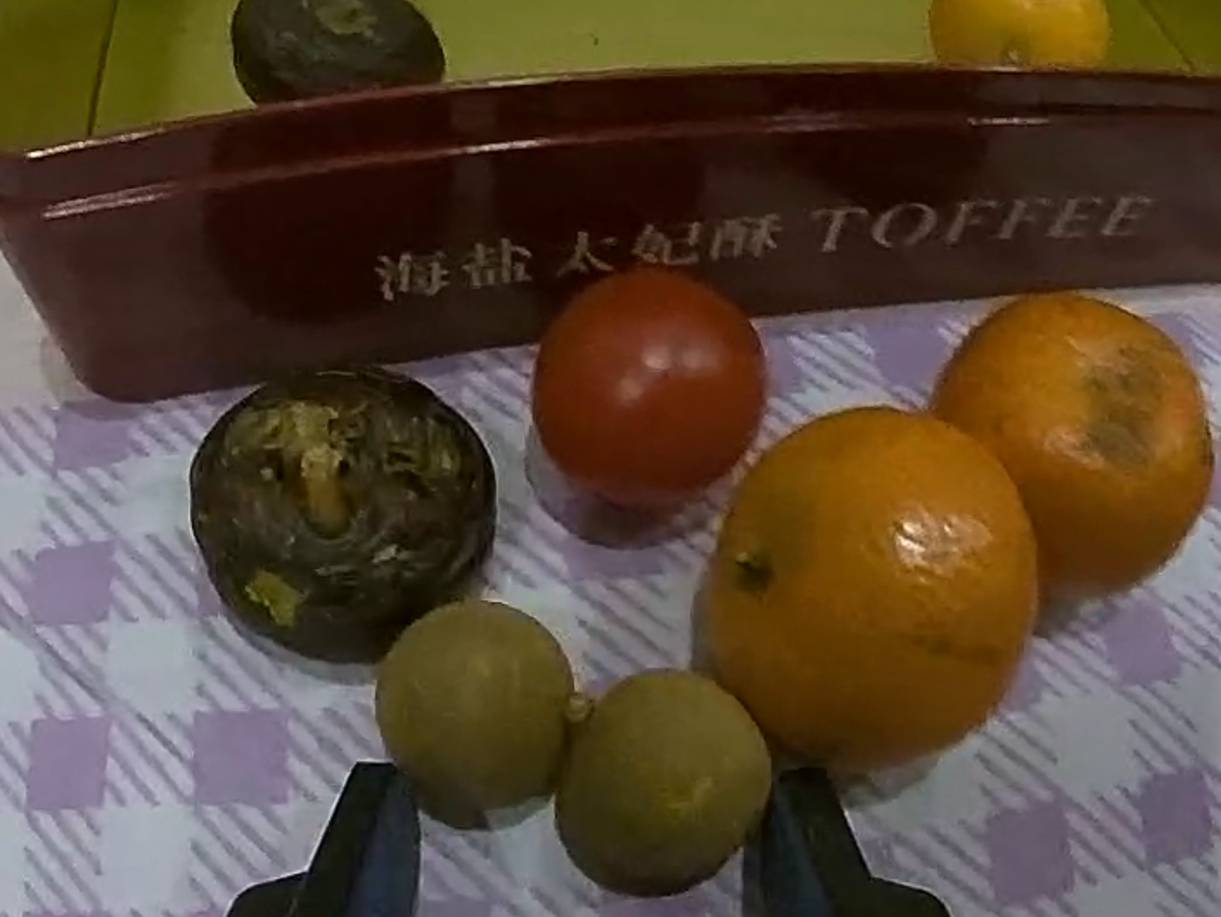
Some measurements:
What would you say the width of the tomato near (649,388) is? Measure in inches.
1.2 in
i wonder if the small brown fruit near (668,763) is wider than 2 in
(1) No
(2) Yes
1
Looking at the picture, what's the actual width of the orange fruit near (870,590)?
(1) 2.4 in
(2) 1.5 in
(3) 0.9 in
(4) 3.9 in
2
Now find how far the orange fruit near (870,590) is from the tomato near (649,388).
(1) 0.4 in
(2) 1.0 in
(3) 0.6 in
(4) 1.5 in
4
Along the viewing direction, how far away is the dark wrinkled fruit near (341,497)?
(1) 10.9 in
(2) 4.8 in
(3) 7.2 in
(4) 16.5 in
2
